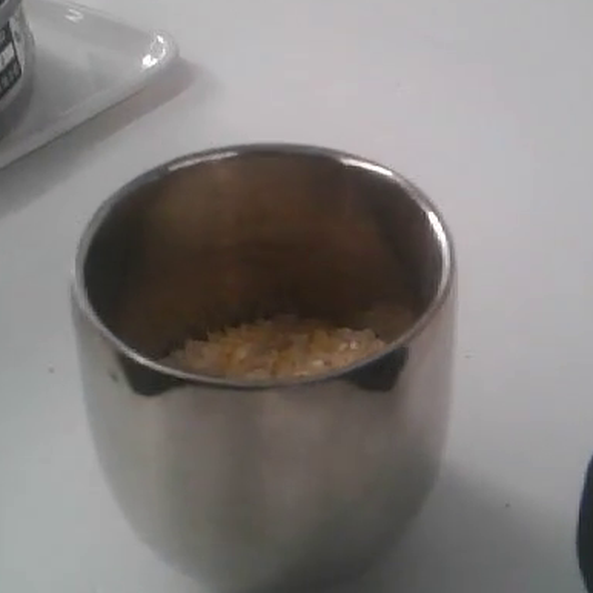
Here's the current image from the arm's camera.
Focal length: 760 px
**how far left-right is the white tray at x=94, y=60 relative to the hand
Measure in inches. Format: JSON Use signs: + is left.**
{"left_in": 3.5}

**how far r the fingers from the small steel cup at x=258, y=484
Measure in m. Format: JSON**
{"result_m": 0.007}

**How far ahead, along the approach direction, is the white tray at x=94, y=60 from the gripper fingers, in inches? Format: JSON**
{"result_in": 11.3}

